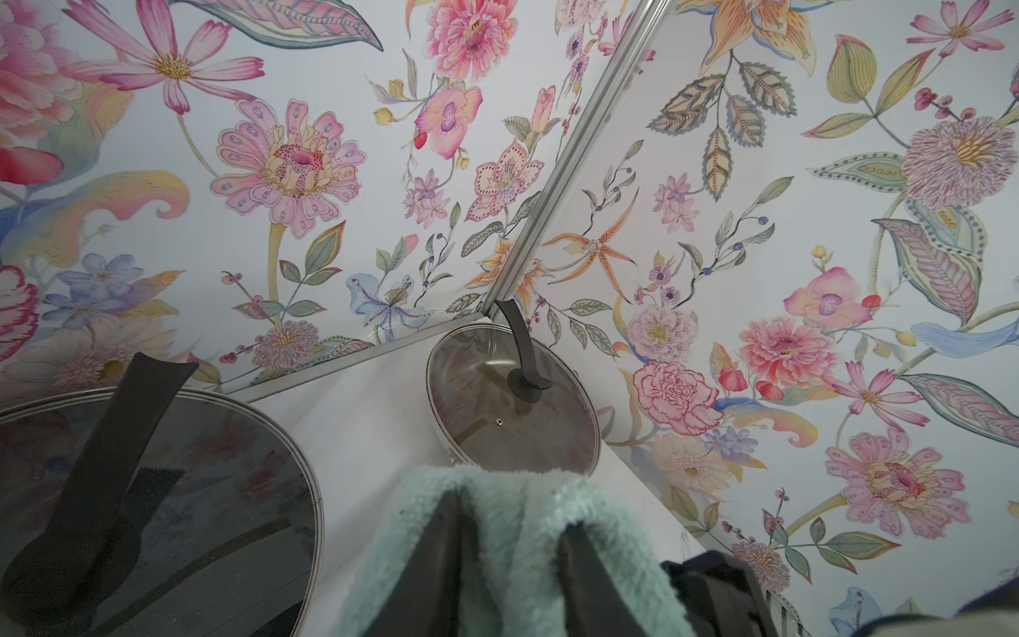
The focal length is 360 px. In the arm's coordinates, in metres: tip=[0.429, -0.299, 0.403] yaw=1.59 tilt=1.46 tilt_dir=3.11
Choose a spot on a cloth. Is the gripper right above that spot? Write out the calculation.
Cloth: pixel (512, 551)
Going straight down, the gripper lands at: (505, 512)
Error right in the picture ≈ 0.001 m
Error up in the picture ≈ -0.010 m
Picture right, in the arm's axes = (cos(yaw), sin(yaw)) = (cos(1.59), sin(1.59)) = (-0.019, 1.000)
Picture up, in the arm's axes = (-sin(yaw), cos(yaw)) = (-1.000, -0.019)
Move = error right × picture right + error up × picture up = 0.001 × (-0.019, 1.000) + (-0.010) × (-1.000, -0.019) = (0.010, 0.001) m
New position = tip + move = (0.429, -0.299) + (0.010, 0.001) = (0.439, -0.298) m
Distance to move = √(0.010² + 0.001²) = 0.010 m
Lined up (within 0.02 m)? 0.010 < 0.02, so yes
